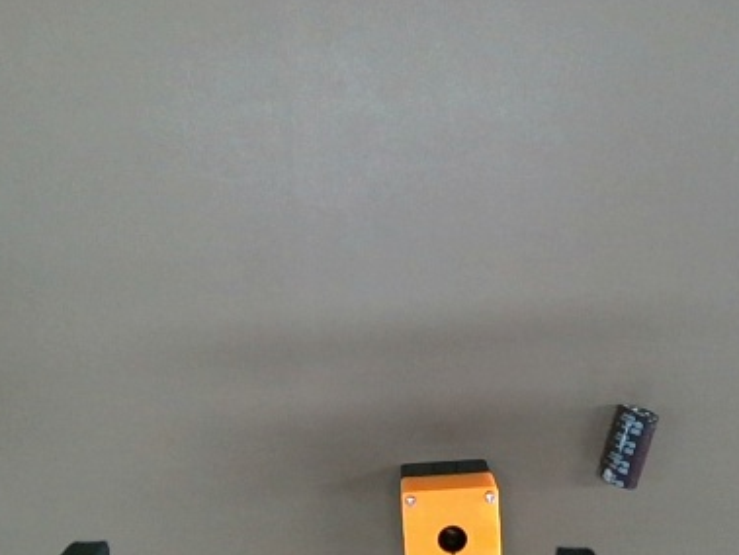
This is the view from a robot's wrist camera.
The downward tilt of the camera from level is 84 degrees.
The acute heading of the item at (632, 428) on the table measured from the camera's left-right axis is 75 degrees.
